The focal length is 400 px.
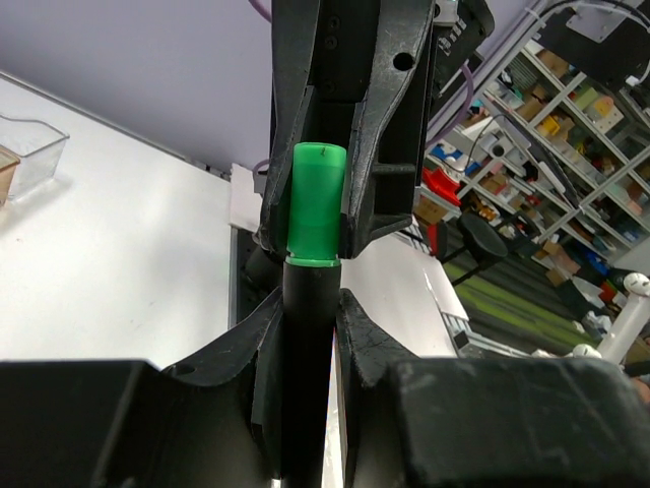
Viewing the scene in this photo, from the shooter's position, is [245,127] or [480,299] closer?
[245,127]

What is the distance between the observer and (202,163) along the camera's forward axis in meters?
0.75

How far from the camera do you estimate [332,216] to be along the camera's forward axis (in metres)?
0.11

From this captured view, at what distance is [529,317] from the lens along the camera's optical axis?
150.17 inches

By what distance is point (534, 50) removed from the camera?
356.9 cm

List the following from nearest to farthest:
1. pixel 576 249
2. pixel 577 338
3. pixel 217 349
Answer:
pixel 217 349, pixel 577 338, pixel 576 249

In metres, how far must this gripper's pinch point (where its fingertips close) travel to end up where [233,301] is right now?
0.41

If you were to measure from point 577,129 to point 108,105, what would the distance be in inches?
183.93

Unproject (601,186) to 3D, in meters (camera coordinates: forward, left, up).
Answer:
(4.330, -3.015, 0.693)

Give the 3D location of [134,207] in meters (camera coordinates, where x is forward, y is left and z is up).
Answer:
(0.545, 0.267, 0.057)

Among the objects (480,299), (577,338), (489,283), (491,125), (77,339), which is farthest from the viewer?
(577,338)

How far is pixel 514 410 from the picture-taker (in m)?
0.03

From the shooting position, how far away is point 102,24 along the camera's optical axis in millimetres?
586

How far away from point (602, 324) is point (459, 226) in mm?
3559

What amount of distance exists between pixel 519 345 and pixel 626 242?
2870 mm

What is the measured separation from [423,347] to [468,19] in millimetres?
620

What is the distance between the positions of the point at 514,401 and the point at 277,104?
12.3cm

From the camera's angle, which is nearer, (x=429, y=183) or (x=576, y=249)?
(x=429, y=183)

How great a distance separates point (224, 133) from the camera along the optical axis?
733mm

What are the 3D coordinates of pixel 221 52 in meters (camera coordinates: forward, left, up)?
(0.639, 0.172, 0.319)

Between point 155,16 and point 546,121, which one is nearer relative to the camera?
point 155,16

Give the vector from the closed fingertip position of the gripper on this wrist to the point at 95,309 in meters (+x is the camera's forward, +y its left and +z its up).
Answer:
(0.261, 0.236, -0.046)

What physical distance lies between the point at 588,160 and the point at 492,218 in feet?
4.00

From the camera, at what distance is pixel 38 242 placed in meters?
0.42

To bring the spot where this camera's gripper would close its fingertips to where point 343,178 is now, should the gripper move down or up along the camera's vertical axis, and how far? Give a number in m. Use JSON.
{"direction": "up", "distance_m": 0.036}

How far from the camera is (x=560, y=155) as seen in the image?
4.21m

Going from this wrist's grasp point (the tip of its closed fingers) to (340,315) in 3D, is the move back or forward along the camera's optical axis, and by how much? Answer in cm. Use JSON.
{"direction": "back", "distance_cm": 3.8}
